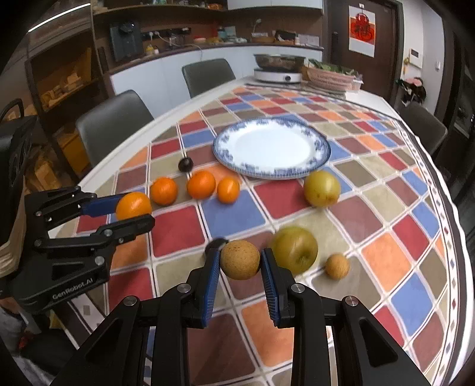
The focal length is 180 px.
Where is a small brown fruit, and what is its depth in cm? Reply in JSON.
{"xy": [240, 259], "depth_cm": 10.7}
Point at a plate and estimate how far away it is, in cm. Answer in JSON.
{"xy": [322, 148], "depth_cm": 29.9}
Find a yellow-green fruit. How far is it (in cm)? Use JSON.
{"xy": [321, 188], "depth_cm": 19.8}
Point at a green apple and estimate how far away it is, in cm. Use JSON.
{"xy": [294, 249], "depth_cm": 14.9}
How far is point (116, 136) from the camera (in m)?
0.674
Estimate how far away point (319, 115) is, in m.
0.441
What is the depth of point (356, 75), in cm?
63.8
